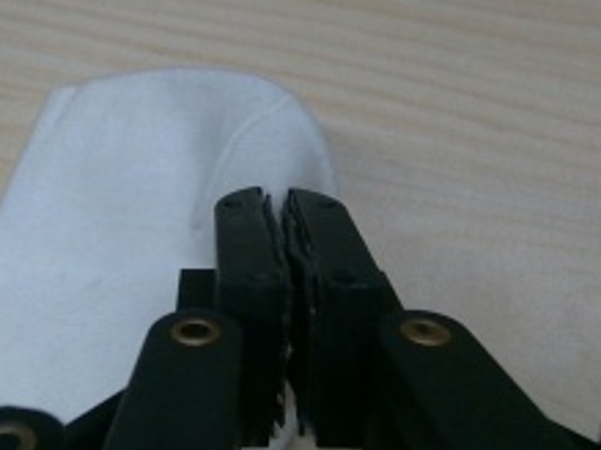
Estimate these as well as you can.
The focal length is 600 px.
Operator: Given the folded sock at pixel (111, 231) and pixel (487, 72), return the one closer to the camera.
Robot: the folded sock at pixel (111, 231)
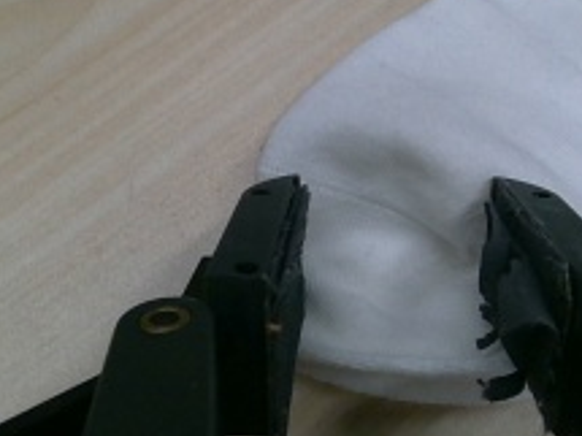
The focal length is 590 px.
Operator: Given pixel (526, 285) and pixel (301, 139), return the one closer to the camera.
Robot: pixel (526, 285)
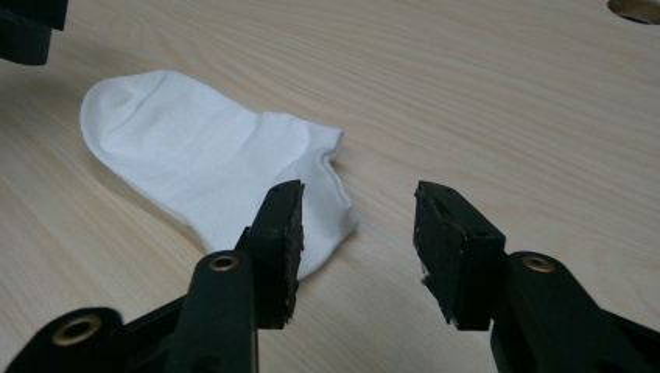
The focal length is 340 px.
Operator: Given the sock at pixel (195, 156) and pixel (291, 22), return the one closer to the camera.
Robot: the sock at pixel (195, 156)
